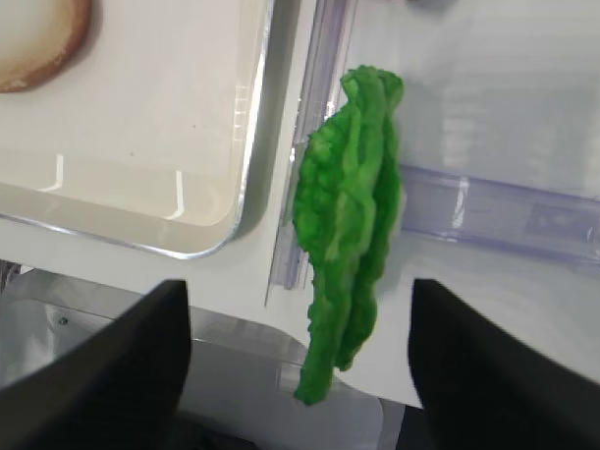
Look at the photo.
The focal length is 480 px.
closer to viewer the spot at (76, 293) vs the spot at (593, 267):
The spot at (593, 267)
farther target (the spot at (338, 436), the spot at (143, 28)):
The spot at (338, 436)
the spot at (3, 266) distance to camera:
107 centimeters
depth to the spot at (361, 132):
13 centimeters
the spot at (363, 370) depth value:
27 centimeters
